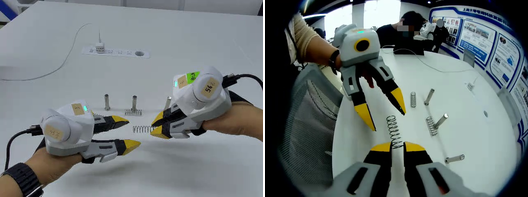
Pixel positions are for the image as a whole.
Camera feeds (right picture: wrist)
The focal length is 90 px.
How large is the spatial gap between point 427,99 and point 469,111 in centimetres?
19.8

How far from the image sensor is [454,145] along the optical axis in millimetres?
172

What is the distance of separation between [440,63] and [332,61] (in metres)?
0.59

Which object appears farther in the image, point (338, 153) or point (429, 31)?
point (429, 31)

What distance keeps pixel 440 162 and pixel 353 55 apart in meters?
0.28

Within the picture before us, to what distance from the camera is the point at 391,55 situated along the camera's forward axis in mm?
500

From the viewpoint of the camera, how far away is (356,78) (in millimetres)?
135

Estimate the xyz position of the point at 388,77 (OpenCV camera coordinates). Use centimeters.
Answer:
(-1.8, -4.4, 15.6)

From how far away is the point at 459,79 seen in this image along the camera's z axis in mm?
400

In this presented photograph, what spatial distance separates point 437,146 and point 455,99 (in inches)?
8.09

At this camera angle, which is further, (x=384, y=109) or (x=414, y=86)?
(x=414, y=86)

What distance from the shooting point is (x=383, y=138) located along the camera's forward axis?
0.18 meters

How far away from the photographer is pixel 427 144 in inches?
7.03

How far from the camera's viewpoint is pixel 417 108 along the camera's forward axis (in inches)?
9.64

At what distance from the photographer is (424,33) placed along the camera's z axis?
5.556 ft

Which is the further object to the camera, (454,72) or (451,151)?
(454,72)

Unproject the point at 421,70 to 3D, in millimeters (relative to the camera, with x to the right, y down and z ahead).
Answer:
(111, -150, 393)
